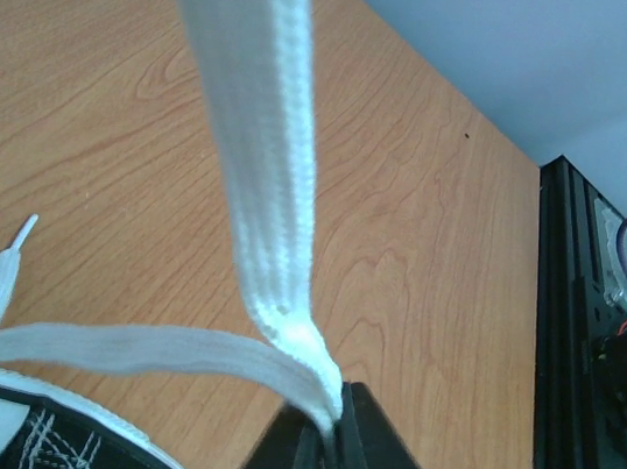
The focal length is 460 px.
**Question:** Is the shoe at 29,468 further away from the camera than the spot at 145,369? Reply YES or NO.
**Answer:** NO

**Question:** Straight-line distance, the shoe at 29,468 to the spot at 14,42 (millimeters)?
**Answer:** Straight line: 203 millimeters.

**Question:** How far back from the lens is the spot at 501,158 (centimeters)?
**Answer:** About 48 centimeters from the camera.

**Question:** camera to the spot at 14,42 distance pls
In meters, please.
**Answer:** Approximately 0.23 meters.

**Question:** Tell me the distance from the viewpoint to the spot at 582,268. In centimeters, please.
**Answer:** The spot at 582,268 sits about 45 centimeters away.

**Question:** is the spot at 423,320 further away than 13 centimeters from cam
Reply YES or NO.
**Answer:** YES

